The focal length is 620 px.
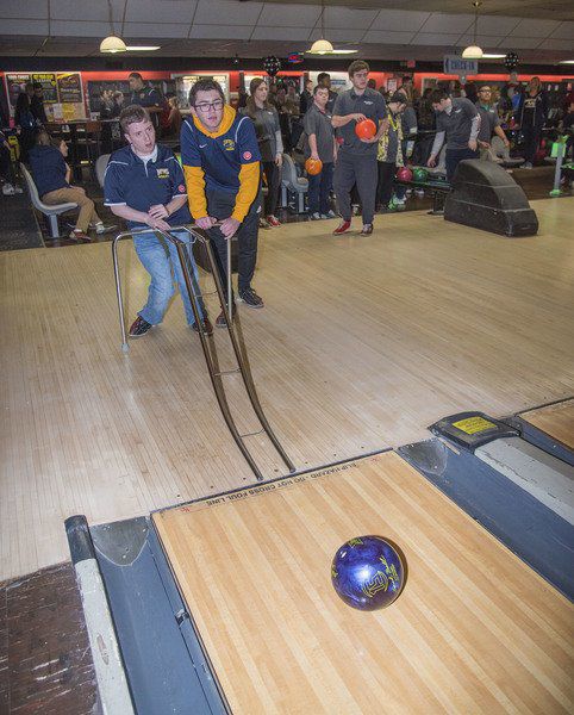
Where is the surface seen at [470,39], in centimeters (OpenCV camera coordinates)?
(391, -674, 1320)

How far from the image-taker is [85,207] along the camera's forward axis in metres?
5.86

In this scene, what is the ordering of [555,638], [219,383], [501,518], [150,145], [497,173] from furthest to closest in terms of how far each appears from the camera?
[497,173] → [150,145] → [219,383] → [501,518] → [555,638]

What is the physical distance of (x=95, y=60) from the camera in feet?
41.5

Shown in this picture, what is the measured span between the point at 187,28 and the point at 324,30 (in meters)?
2.66

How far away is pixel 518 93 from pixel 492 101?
4.68 metres

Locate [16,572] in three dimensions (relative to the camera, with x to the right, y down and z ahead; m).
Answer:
(-0.78, 0.62, 1.80)

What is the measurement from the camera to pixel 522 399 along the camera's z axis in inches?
106

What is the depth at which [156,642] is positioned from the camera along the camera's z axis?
158cm

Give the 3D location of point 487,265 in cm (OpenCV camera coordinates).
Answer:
(152, -70, 470)

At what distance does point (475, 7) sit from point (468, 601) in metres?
12.1

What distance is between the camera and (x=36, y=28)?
959 centimetres

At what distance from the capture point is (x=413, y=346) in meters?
3.29

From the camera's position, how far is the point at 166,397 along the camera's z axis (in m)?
2.80

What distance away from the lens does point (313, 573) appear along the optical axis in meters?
1.74

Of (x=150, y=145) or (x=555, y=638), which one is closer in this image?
(x=555, y=638)

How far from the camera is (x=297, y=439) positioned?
244 cm

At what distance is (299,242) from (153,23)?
6809 mm

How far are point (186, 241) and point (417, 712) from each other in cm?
243

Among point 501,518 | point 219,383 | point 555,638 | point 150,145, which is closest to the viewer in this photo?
point 555,638

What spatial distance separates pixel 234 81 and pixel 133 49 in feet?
11.1

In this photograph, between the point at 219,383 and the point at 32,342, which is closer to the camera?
the point at 219,383

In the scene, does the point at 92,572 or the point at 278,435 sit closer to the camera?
the point at 92,572
